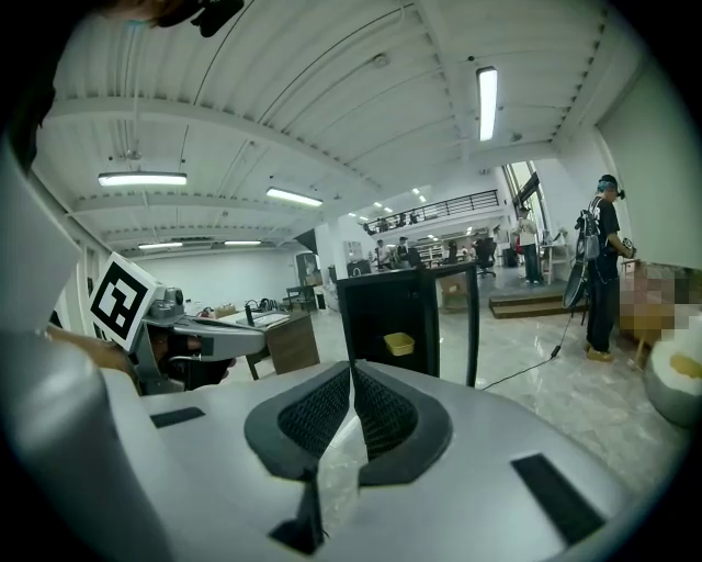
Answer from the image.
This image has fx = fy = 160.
ok so the spot at pixel x=436, y=302 and the spot at pixel x=399, y=165, which one is further away from the camera in this shot spot at pixel x=399, y=165
Distance from camera: which is greater, the spot at pixel x=330, y=125 or the spot at pixel x=371, y=139? spot at pixel x=371, y=139
So which is further, the spot at pixel x=225, y=204 or the spot at pixel x=270, y=156? spot at pixel x=225, y=204
distance from the spot at pixel x=399, y=165 to the spot at pixel x=302, y=214, in metres? Digits only. 2.61
Depth reading at the spot at pixel x=302, y=214, in metres? Digits only. 4.02
